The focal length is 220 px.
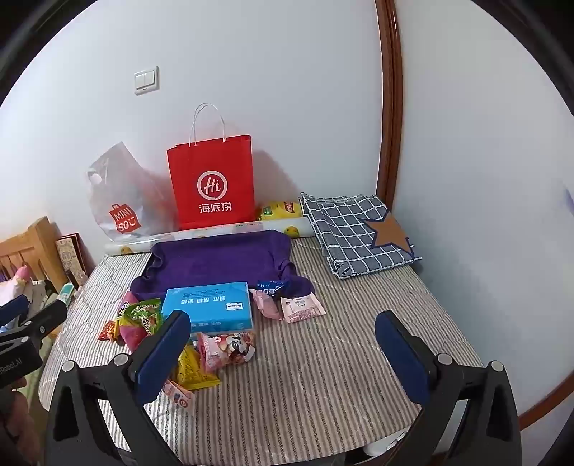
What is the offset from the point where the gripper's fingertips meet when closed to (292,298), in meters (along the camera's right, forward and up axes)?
(0.016, 0.294, -0.059)

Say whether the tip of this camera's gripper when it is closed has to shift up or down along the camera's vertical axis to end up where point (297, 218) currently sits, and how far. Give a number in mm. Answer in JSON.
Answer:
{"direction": "up", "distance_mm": 126}

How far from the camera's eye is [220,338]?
0.958ft

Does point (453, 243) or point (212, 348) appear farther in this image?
point (453, 243)

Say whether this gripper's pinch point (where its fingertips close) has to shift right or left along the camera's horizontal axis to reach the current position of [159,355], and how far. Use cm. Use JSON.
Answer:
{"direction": "left", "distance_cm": 5.3}

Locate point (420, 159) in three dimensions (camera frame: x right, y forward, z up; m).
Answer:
(0.420, 0.540, 0.276)

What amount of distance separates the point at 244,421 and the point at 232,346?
0.113 meters

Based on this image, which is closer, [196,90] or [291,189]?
[196,90]

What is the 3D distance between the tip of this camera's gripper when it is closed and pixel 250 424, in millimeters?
227

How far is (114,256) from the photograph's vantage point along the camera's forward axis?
0.542 m

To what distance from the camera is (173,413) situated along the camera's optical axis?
0.732 feet

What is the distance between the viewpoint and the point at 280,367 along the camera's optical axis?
0.307m

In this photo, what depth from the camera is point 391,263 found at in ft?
1.616

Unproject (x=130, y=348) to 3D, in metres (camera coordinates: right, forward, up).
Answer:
(-0.264, 0.287, -0.172)

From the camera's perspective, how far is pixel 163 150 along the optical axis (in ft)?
1.907

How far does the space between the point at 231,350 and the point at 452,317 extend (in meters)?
0.569

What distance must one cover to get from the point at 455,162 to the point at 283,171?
0.526 metres

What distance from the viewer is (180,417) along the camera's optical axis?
8.68 inches

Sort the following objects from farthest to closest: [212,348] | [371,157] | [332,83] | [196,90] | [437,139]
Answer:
[371,157] > [332,83] > [196,90] > [437,139] > [212,348]

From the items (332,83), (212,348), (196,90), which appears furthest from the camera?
(332,83)

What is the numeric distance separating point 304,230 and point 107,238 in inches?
30.61

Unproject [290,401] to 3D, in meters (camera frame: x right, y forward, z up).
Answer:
(0.010, 0.259, -0.215)

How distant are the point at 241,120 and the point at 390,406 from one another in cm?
76.7

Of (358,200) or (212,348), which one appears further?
(358,200)

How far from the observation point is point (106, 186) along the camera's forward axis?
42.8 centimetres

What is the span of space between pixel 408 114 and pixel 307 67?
0.355 meters

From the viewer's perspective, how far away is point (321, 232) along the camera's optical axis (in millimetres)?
533
